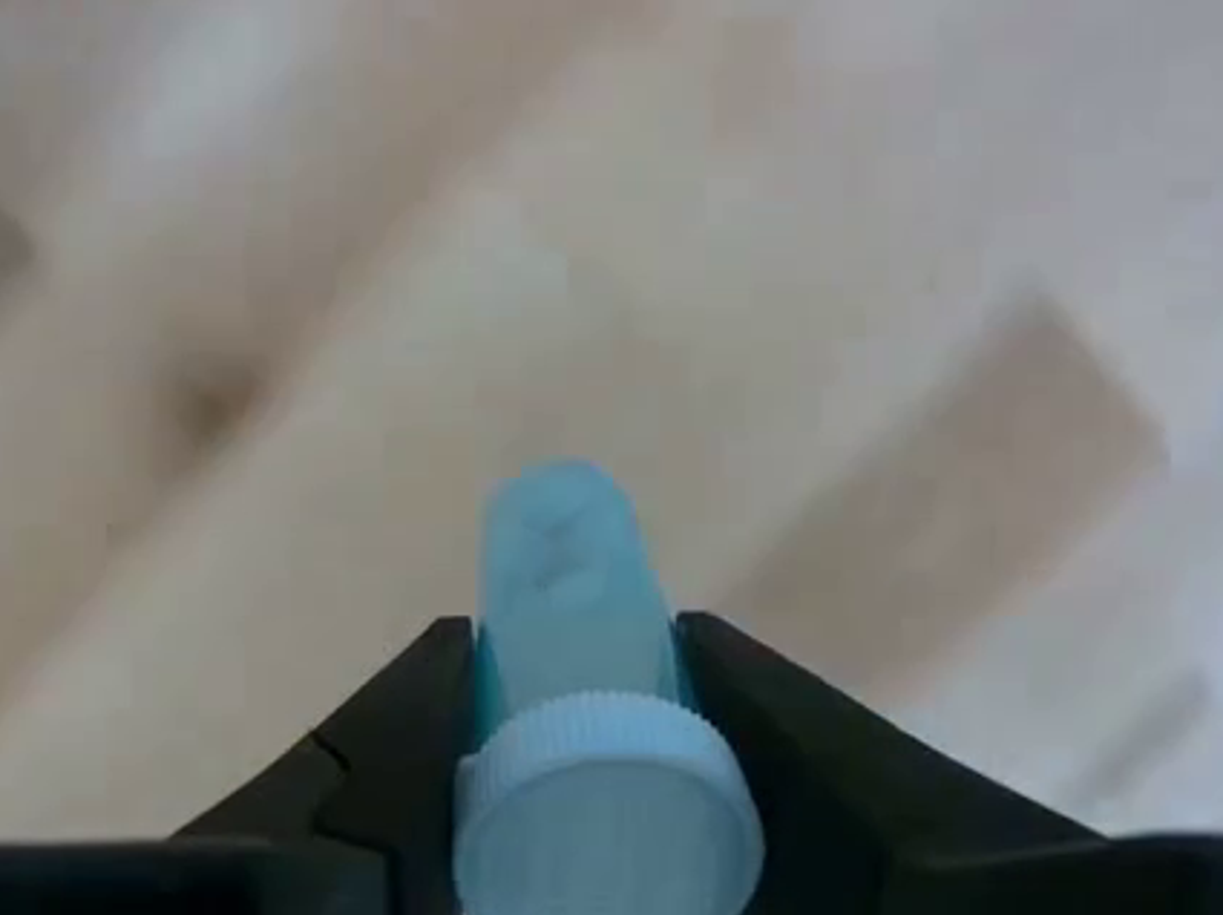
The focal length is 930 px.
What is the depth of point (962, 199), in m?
0.170
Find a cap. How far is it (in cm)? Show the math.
Pixel: (605, 809)
Opposite edges: (456, 832), (761, 832)
Size in the image = 761 - 456 = 305 px
Real size ≈ 2.4 cm
Depth = focal length × real size / size in the image = 930 × 2.4 / 305 = 7.3 cm
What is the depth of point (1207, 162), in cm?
17.0
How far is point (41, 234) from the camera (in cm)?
16.3
